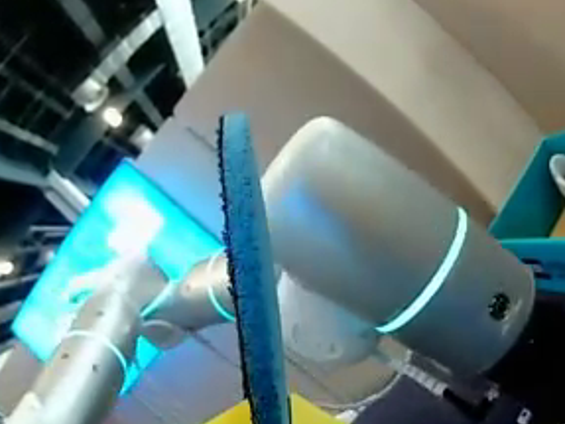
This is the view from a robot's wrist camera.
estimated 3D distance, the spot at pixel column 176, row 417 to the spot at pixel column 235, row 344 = 57 cm
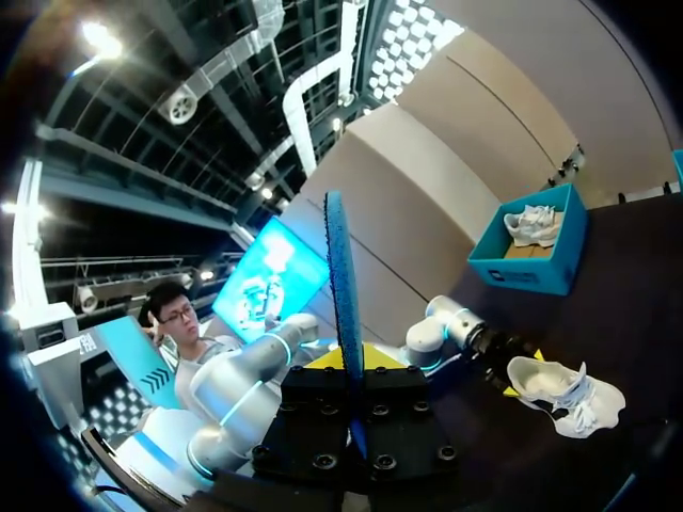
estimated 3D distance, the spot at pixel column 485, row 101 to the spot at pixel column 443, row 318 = 219 cm
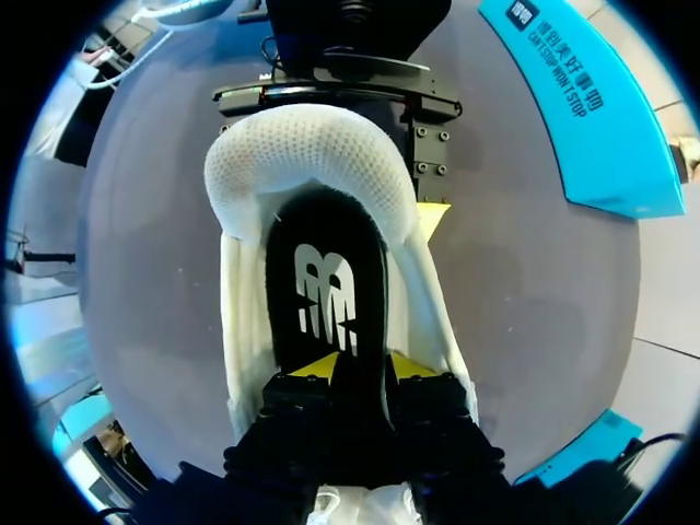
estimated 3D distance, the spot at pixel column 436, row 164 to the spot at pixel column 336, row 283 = 8 cm
